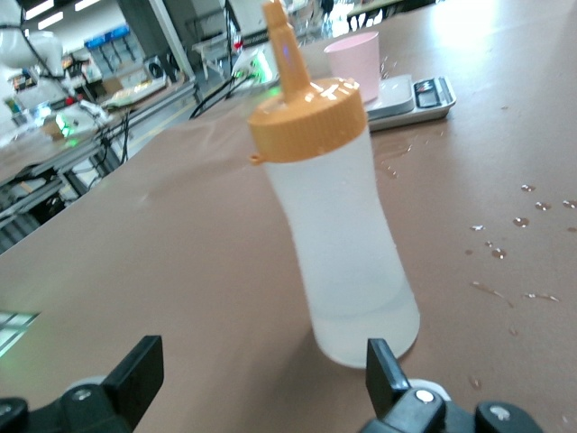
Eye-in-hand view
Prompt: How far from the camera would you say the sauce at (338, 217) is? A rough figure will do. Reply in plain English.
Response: Estimated at 16 cm.

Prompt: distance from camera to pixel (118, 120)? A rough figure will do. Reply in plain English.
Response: I'd estimate 152 cm.

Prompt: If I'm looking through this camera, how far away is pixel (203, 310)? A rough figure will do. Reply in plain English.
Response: About 30 cm.

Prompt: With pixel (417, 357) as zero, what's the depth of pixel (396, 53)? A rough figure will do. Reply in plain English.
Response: Pixel (396, 53) is farther by 68 cm.

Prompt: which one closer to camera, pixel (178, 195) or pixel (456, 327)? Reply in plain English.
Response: The nearer one is pixel (456, 327).

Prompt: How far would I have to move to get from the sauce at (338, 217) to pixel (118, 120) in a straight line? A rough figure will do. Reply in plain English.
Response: roughly 162 cm

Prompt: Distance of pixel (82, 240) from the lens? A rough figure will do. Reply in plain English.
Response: About 52 cm from the camera.

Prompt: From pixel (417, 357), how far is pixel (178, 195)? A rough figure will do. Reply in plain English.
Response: roughly 43 cm

